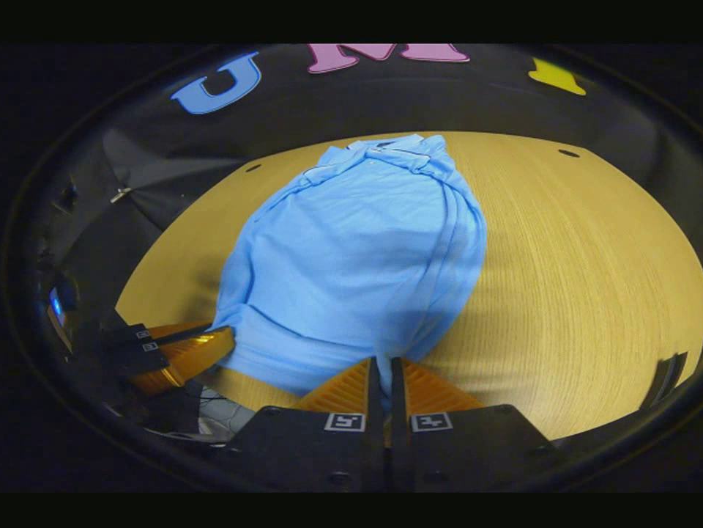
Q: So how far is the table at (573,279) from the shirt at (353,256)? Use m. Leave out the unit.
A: 0.222
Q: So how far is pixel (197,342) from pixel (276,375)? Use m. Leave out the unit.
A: 0.076
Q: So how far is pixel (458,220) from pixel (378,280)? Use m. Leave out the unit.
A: 0.120
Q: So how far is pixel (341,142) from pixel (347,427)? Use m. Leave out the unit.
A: 0.773
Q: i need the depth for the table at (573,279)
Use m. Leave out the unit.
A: 0.140
